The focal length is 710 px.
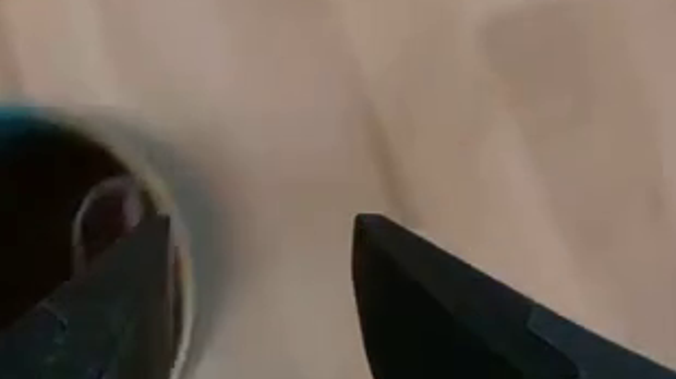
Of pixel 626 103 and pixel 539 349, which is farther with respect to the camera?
pixel 626 103

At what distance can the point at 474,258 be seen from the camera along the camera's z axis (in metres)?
0.28

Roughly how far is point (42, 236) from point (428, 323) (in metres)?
0.23

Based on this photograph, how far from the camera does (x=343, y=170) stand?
0.914 feet

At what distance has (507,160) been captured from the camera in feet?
0.91

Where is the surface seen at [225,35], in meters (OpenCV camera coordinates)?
(-0.046, -0.062, 0.278)

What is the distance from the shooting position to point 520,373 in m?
0.07

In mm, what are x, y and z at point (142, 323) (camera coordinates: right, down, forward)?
(-21, 15, 76)

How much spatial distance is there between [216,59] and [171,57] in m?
0.02

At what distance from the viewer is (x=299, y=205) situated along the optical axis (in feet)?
0.92

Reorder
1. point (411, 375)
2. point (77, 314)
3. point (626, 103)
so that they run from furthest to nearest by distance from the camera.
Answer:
1. point (626, 103)
2. point (411, 375)
3. point (77, 314)

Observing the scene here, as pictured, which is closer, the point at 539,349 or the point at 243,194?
the point at 539,349

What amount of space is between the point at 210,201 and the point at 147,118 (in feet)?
0.14

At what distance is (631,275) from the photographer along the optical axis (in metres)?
0.28

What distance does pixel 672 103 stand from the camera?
10.73 inches

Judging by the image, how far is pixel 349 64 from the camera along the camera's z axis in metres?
0.28

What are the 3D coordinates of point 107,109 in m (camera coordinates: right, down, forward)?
(-0.096, -0.033, 0.281)

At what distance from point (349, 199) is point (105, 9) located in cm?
12.8

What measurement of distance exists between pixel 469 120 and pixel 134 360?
0.722ft

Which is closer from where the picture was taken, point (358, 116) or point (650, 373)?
point (650, 373)

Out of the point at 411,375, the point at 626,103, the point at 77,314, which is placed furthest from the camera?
the point at 626,103

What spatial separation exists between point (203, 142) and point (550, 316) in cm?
21.8

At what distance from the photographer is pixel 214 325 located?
283 millimetres
